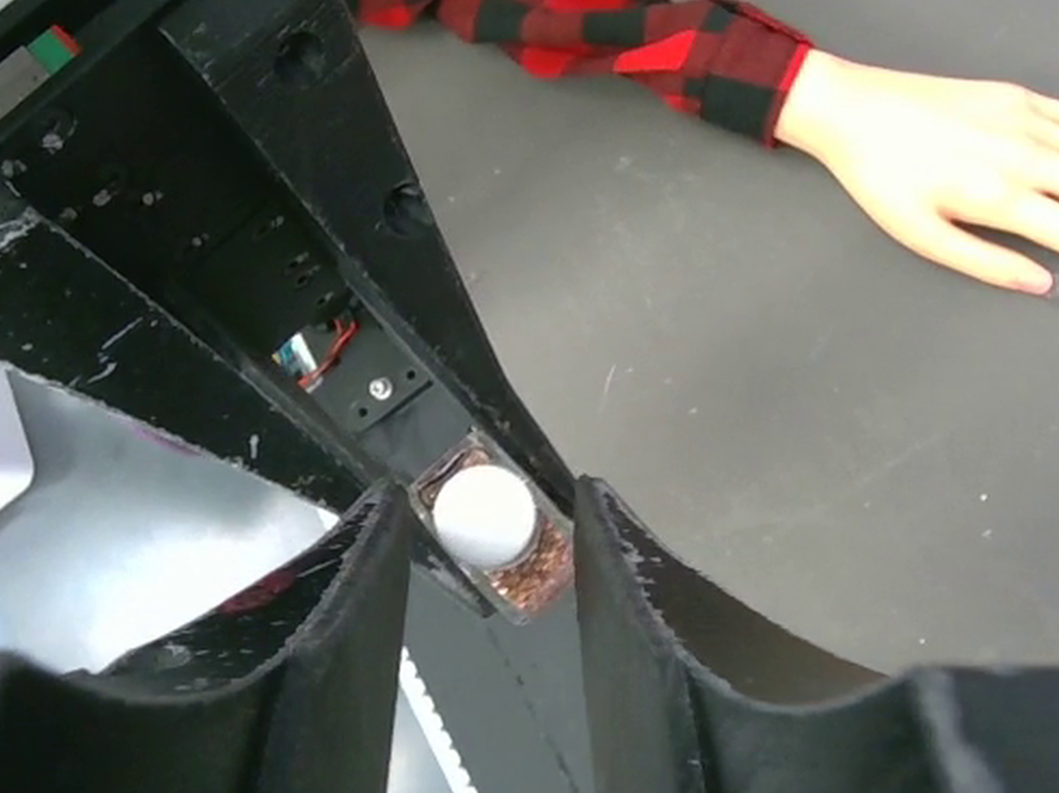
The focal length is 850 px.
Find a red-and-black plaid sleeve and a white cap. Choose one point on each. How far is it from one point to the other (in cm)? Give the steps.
Red-and-black plaid sleeve: at (565, 14), depth ≈ 46.9 cm
White cap: at (483, 511), depth ≈ 12.7 cm
Difference in the image plane ≈ 22.5 cm
Depth difference = 46.9 - 12.7 = 34.2 cm
Distance = sqrt(difference in the image plane^2 + depth difference^2) = sqrt(22.5^2 + 34.2^2) = 40.9 cm
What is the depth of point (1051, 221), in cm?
37.4
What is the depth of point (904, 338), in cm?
41.6
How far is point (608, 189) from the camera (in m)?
0.490
